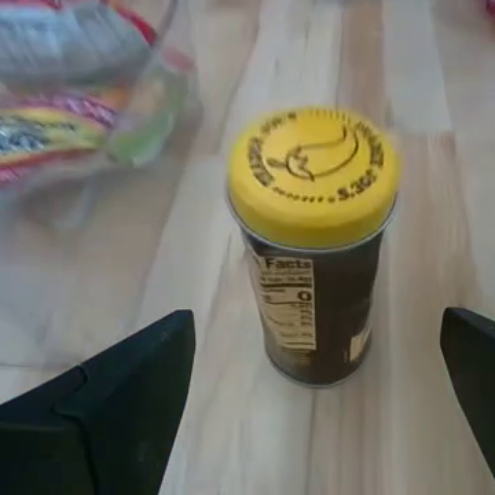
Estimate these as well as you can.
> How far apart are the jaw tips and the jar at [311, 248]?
2.2 centimetres
